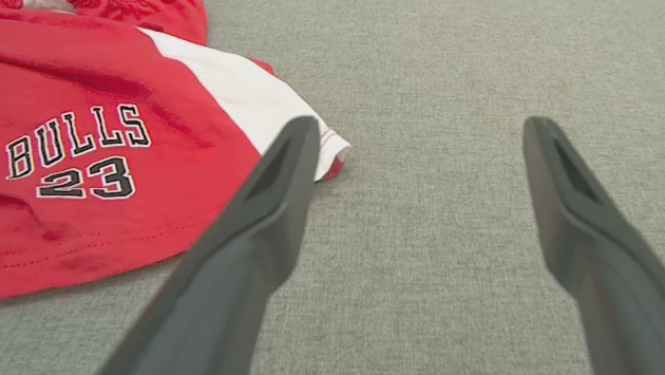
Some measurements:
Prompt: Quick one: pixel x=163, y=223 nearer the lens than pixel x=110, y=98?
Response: yes

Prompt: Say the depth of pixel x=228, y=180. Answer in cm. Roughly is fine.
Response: Pixel x=228, y=180 sits 24 centimetres from the camera.

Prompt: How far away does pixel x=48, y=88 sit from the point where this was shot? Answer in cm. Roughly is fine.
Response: The camera's distance to pixel x=48, y=88 comes out to 27 centimetres.

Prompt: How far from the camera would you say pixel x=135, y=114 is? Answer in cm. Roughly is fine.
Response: In camera coordinates, pixel x=135, y=114 has a depth of 27 centimetres.

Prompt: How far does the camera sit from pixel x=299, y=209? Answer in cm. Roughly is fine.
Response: The scene depth at pixel x=299, y=209 is 9 centimetres.

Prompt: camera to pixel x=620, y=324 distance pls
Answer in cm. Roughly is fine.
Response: Pixel x=620, y=324 is at a depth of 6 centimetres.

